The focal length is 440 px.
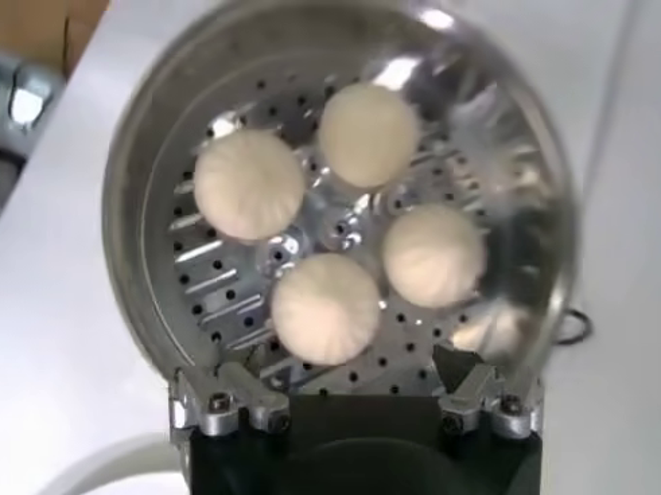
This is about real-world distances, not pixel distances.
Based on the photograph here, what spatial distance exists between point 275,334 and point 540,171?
0.214 meters

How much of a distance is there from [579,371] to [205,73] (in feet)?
1.674

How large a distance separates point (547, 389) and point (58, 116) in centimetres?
60.7

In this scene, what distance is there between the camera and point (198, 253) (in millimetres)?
312

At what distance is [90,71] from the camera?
1.504 ft

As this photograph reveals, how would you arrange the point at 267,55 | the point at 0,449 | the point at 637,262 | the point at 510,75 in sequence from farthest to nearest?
1. the point at 637,262
2. the point at 0,449
3. the point at 267,55
4. the point at 510,75

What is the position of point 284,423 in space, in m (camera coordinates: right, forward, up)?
(-0.015, 0.146, -0.058)

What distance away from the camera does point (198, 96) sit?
31.6cm

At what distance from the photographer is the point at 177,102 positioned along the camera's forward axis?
29.4 cm

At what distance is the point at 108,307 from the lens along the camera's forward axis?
0.428m

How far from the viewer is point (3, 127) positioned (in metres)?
0.918

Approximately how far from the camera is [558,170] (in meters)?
0.290

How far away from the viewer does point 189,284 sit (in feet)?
1.008

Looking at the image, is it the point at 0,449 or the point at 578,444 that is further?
the point at 578,444

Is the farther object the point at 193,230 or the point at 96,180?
the point at 96,180

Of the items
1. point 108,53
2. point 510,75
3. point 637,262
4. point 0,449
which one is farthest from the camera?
point 637,262

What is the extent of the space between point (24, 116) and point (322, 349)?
3.213 feet

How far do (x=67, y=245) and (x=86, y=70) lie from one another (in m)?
0.185

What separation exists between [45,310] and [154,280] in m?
0.205

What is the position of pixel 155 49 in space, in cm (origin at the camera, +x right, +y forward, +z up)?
(-18.9, 47.4, 21.4)

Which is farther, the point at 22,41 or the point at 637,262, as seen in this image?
the point at 22,41

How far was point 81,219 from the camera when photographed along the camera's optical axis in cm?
43.5

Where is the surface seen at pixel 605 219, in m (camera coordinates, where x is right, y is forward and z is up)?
(0.339, 0.542, 0.034)
